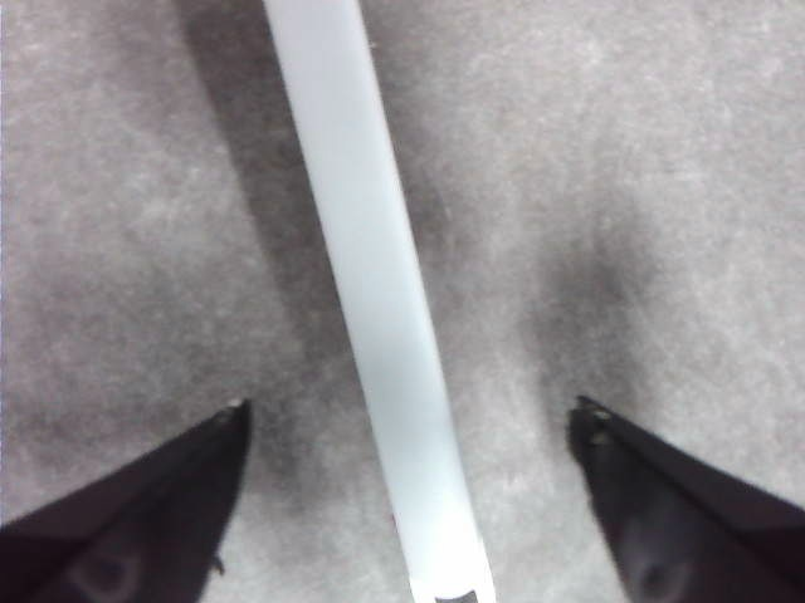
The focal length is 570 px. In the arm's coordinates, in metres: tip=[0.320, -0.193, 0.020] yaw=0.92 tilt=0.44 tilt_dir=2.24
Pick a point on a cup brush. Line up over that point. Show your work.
Cup brush: at (376, 302)
Going straight down, the gripper lands at: (411, 417)
Error right in the picture ≈ -0.009 m
Error up in the picture ≈ 0.026 m
Picture right, in the arm's axes = (cos(yaw), sin(yaw)) = (cos(0.92), sin(0.92)) = (0.606, 0.796)
Picture up, in the arm's axes = (-sin(yaw), cos(yaw)) = (-0.796, 0.606)
Move = error right × picture right + error up × picture up = -0.009 × (0.606, 0.796) + 0.026 × (-0.796, 0.606) = (-0.026, 0.009) m
Goal = tip + move = (0.320, -0.193) + (-0.026, 0.009) = (0.294, -0.184) m
Length of the move = √((-0.026)² + 0.009²) = 0.028 m
Lined up before moving (within 0.02 m)? 0.028 ≥ 0.02, so no
